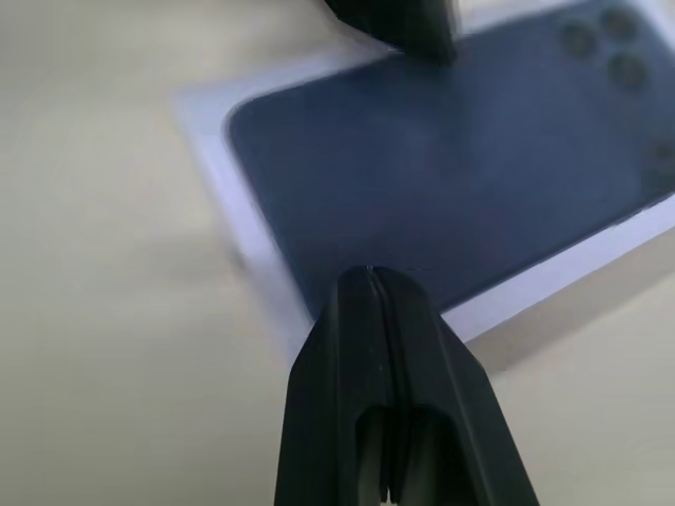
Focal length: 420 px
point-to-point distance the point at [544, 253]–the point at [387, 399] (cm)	8.9
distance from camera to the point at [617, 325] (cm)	13.4
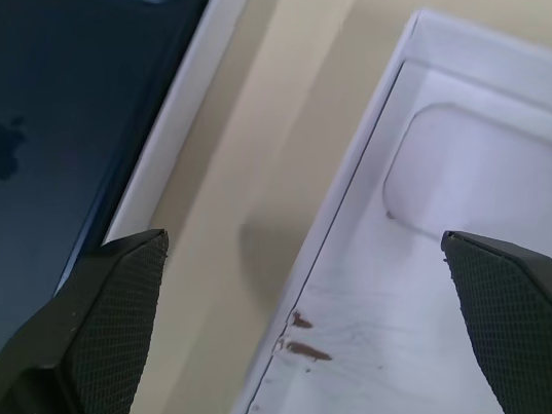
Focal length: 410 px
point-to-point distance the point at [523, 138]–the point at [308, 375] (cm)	9.6
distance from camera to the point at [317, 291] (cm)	12.4
